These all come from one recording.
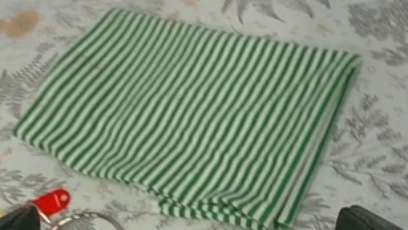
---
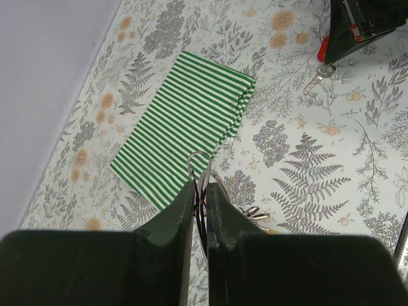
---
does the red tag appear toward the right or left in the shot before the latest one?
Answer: Left
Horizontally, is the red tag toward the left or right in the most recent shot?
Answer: Right
